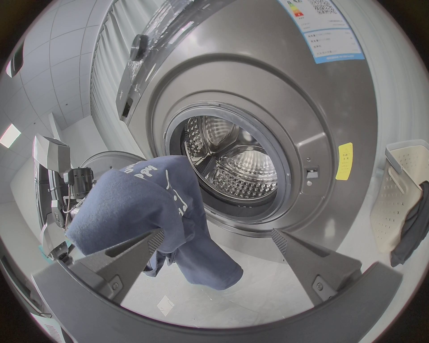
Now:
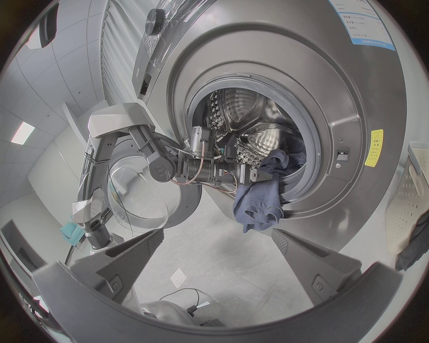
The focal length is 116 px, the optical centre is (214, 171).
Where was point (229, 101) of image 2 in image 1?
[208, 125]
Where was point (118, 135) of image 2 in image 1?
moved
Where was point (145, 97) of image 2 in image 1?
[127, 119]
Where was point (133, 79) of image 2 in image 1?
[117, 100]
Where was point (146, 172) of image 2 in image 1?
hidden
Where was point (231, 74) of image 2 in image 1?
[203, 103]
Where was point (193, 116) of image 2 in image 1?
[170, 140]
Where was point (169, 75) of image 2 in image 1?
[148, 101]
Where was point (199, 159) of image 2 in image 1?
moved
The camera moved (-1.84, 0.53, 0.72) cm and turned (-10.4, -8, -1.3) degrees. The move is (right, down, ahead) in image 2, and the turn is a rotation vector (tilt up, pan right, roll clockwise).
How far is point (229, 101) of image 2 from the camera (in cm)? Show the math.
In image 1: (208, 125)
Lens distortion: too large to triangulate
Estimated depth ≈ 49.5 cm
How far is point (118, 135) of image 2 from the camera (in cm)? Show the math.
In image 1: it moved, so can't triangulate
Estimated depth ≈ 19.0 cm
